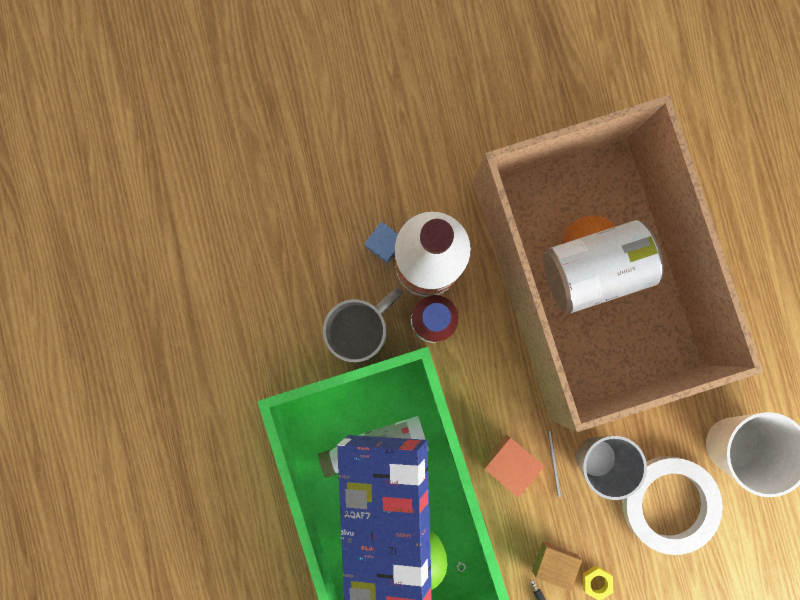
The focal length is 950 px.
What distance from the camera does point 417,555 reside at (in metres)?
1.00

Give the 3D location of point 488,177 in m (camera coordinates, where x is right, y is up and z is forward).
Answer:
(0.094, 0.130, 1.012)

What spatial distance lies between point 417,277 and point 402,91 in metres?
0.31

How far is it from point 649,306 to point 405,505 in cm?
38.5

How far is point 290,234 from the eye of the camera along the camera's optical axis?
1147 mm

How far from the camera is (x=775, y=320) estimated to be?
114.2cm

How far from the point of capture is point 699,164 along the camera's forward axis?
1.15 metres

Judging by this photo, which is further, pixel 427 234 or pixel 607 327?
pixel 607 327

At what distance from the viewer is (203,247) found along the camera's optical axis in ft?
3.76

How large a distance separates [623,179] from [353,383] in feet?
1.33

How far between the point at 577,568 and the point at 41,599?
629 mm

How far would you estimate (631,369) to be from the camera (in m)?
1.14

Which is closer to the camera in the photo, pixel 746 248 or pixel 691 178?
pixel 691 178

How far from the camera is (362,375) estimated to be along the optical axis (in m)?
1.06

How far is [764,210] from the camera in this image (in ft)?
3.77

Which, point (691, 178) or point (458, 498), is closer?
point (691, 178)

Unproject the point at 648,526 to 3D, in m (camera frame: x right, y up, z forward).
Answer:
(0.288, -0.263, 1.105)

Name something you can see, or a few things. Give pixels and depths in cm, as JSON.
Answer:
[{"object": "block", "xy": [382, 242], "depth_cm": 111.2}, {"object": "can", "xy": [603, 266], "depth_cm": 99.6}]
